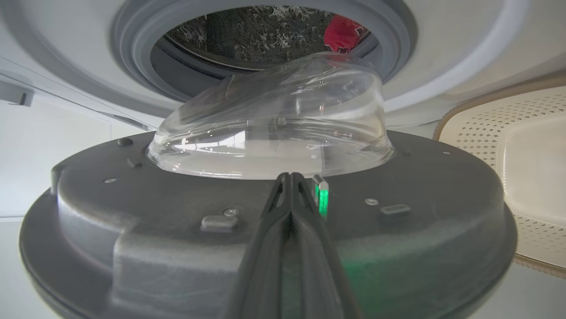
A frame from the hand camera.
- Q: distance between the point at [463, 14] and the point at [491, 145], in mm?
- 320 mm
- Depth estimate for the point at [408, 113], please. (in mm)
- 382 mm
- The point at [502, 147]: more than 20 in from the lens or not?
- No
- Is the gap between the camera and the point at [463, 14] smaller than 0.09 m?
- No
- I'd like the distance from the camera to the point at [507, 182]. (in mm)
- 377 mm
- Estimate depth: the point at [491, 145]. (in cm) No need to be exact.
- 34 cm
